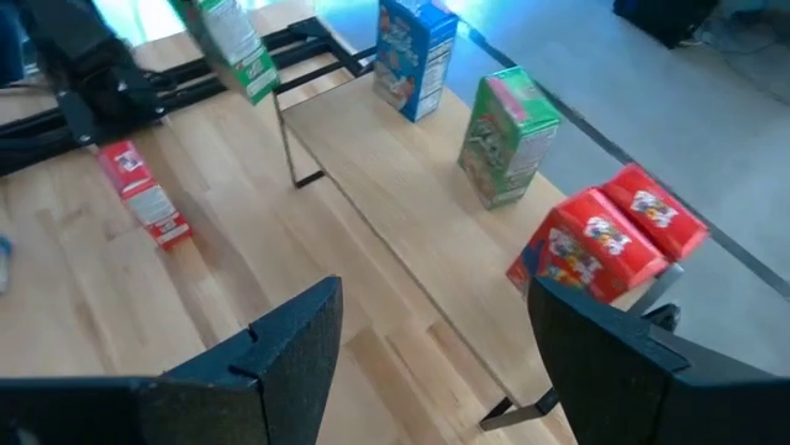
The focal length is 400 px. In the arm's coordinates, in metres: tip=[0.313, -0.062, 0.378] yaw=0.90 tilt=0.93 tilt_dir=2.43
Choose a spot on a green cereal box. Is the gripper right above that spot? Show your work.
Green cereal box: pixel (514, 122)
Where the gripper would land: (391, 430)
Gap right in the picture ≈ 0.088 m
Gap up in the picture ≈ 0.203 m
Picture right, in the arm's axes = (cos(yaw), sin(yaw)) = (cos(0.90), sin(0.90)) = (0.622, 0.783)
Picture up, in the arm's axes = (-sin(yaw), cos(yaw)) = (-0.783, 0.622)
Move = gap right · picture right + gap up · picture up = 0.088 · (0.622, 0.783) + 0.203 · (-0.783, 0.622) = (-0.104, 0.195) m
Goal = tip + move = (0.313, -0.062) + (-0.104, 0.195) = (0.209, 0.133) m
Distance to move = √((-0.104)² + 0.195²) = 0.221 m
Lined up (within 0.02 m)? 0.221 ≥ 0.02, so no
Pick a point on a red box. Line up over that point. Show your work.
Red box: pixel (143, 197)
Where the gripper would land: (391, 430)
Gap right in the picture ≈ -0.280 m
Gap up in the picture ≈ 0.214 m
Picture right, in the arm's axes = (cos(yaw), sin(yaw)) = (cos(0.90), sin(0.90)) = (0.622, 0.783)
Picture up, in the arm's axes = (-sin(yaw), cos(yaw)) = (-0.783, 0.622)
Move = gap right · picture right + gap up · picture up = -0.280 · (0.622, 0.783) + 0.214 · (-0.783, 0.622) = (-0.342, -0.086) m
Goal = tip + move = (0.313, -0.062) + (-0.342, -0.086) = (-0.029, -0.148) m
Distance to move = √((-0.342)² + (-0.086)²) = 0.353 m
Lined up before moving (within 0.02 m)? 0.353 ≥ 0.02, so no
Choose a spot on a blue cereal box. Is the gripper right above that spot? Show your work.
Blue cereal box: pixel (417, 24)
Where the gripper would land: (391, 430)
Gap right in the picture ≈ 0.010 m
Gap up in the picture ≈ 0.325 m
Picture right, in the arm's axes = (cos(yaw), sin(yaw)) = (cos(0.90), sin(0.90)) = (0.622, 0.783)
Picture up, in the arm's axes = (-sin(yaw), cos(yaw)) = (-0.783, 0.622)
Move = gap right · picture right + gap up · picture up = 0.010 · (0.622, 0.783) + 0.325 · (-0.783, 0.622) = (-0.248, 0.210) m
Goal = tip + move = (0.313, -0.062) + (-0.248, 0.210) = (0.065, 0.148) m
Distance to move = √((-0.248)² + 0.210²) = 0.325 m
Lined up (within 0.02 m)? 0.325 ≥ 0.02, so no
